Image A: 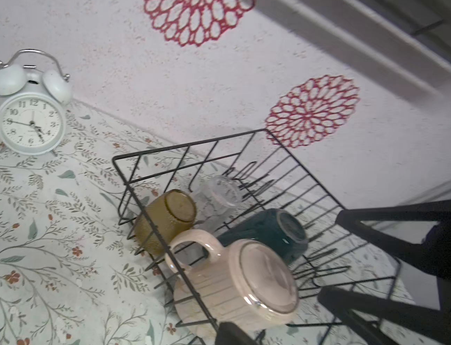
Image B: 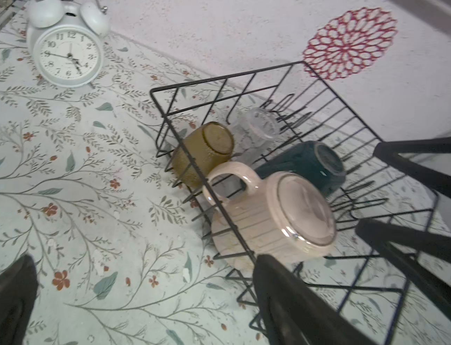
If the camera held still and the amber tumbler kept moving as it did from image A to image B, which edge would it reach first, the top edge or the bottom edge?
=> The top edge.
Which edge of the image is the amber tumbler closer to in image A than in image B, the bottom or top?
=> Bottom.
